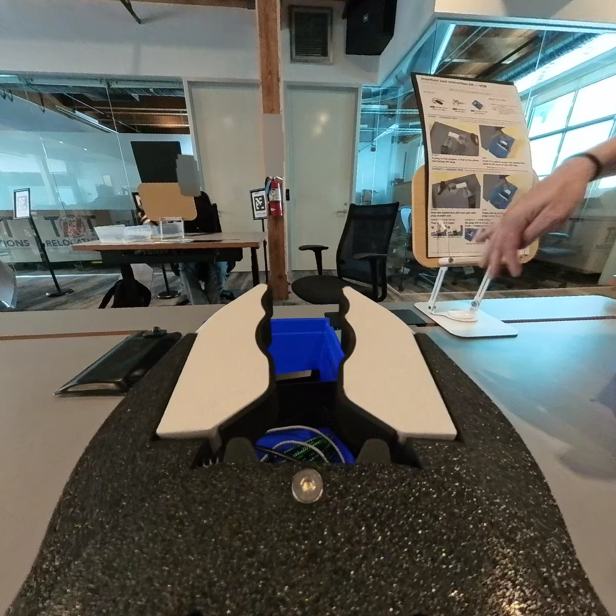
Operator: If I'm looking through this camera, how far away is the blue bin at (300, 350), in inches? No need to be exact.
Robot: Estimated at 18 in.
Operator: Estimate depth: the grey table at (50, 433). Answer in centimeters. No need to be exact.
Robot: Close to 33 cm.
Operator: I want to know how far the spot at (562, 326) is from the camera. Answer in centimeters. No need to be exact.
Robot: Approximately 65 cm.
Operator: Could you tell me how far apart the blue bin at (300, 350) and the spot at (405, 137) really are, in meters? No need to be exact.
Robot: It comes to 3.97 m.
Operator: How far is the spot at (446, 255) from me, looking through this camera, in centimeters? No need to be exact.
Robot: It's 61 cm away.
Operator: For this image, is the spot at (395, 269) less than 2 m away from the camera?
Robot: nope
